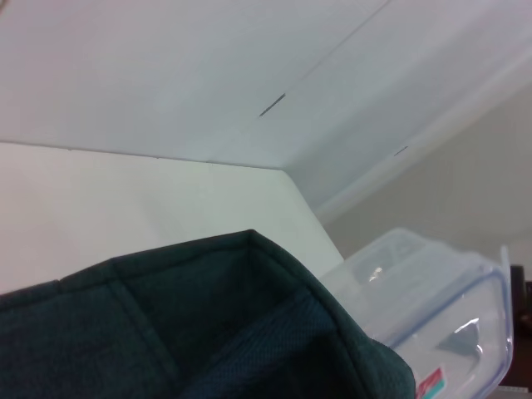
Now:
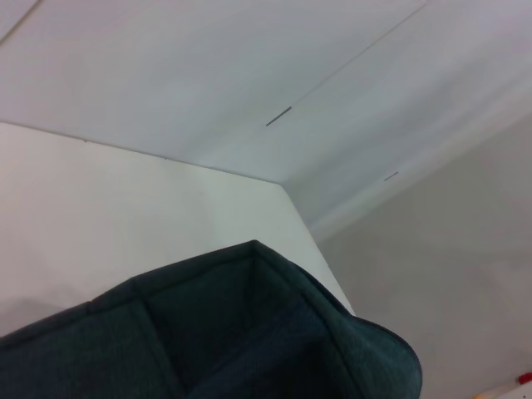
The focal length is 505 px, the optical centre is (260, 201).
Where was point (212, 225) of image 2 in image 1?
[209, 222]
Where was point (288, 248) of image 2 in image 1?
[292, 236]
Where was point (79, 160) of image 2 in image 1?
[63, 169]
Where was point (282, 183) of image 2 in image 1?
[284, 168]
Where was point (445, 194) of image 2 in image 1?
[456, 166]
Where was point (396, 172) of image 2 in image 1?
[404, 147]
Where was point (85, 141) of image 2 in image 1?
[69, 148]
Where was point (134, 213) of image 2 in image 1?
[124, 218]
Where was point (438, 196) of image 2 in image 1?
[449, 168]
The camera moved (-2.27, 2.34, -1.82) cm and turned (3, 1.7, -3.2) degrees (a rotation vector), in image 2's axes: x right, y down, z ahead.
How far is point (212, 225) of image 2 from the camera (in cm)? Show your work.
Same point in image 1: (209, 222)
Lens distortion: small
With the camera's turn undone = (209, 222) rotated by (-3, -1.7, 3.2) degrees = (192, 245)
Shift in x = 192 − 212 = -20 px
Pixels from centre = 192 − 260 = -68 px
Depth = (focal length × move right − pixels from centre × move ahead) ÷ shift = (505 × (-2.27) − (-68) × (-1.82)) ÷ (-20) = (-1146.35 − 123.76) ÷ (-20) = -1270.11 ÷ (-20) = 63.5 cm
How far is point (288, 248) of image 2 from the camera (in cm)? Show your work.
Same point in image 1: (292, 236)
Lens distortion: small
With the camera's turn undone = (292, 236) rotated by (-3, -1.7, 3.2) degrees = (274, 264)
Shift in y = 264 − 248 = 16 px
Pixels from centre = 264 − 201 = 63 px
Depth = (focal length × move down − pixels from centre × move ahead) ÷ shift = (505 × 2.34 − 63 × (-1.82)) ÷ 16 = (1181.7 − (-114.66)) ÷ 16 = 1296.36 ÷ 16 = 81.0 cm
